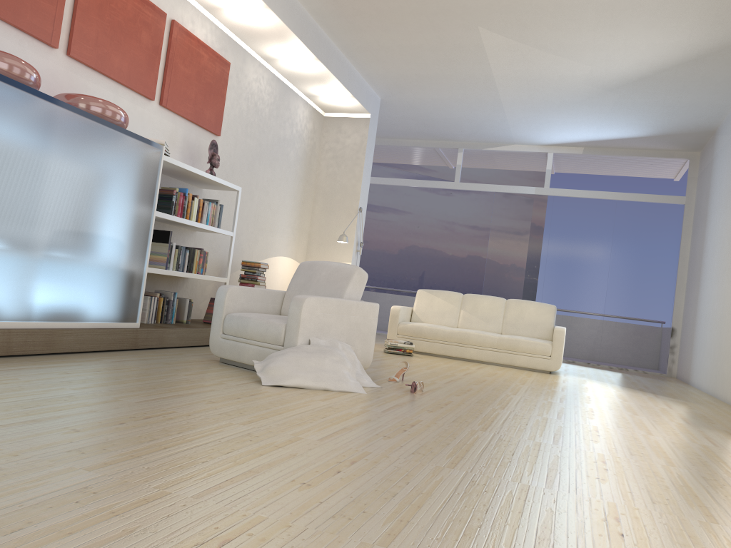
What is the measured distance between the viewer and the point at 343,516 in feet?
5.65

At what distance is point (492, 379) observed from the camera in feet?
19.7

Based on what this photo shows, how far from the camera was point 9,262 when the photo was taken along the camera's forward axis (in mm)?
3622

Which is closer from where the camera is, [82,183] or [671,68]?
[82,183]

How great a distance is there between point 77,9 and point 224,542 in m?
4.53

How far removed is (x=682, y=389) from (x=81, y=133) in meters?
7.18

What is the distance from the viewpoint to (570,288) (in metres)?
10.5

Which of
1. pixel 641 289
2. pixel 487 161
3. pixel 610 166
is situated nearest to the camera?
pixel 641 289

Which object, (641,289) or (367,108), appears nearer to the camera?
(367,108)

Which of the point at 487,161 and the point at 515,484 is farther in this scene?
the point at 487,161

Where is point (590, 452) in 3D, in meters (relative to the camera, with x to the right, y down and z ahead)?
(1.09, 0.86, 3.06)

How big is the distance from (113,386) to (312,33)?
5010mm

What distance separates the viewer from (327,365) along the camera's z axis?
4044 mm

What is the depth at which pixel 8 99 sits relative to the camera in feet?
11.5

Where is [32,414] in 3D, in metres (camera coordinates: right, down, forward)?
(-1.27, 0.53, 2.41)

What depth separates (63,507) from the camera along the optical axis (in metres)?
1.53

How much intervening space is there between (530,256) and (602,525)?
359 inches

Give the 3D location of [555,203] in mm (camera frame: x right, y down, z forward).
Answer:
(3208, -1186, 10676)

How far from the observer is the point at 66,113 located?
3.90 meters

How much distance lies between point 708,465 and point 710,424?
5.93 ft

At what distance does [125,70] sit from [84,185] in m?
1.61

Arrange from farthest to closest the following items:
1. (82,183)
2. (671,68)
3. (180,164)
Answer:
1. (671,68)
2. (180,164)
3. (82,183)

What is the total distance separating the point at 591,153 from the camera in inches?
415
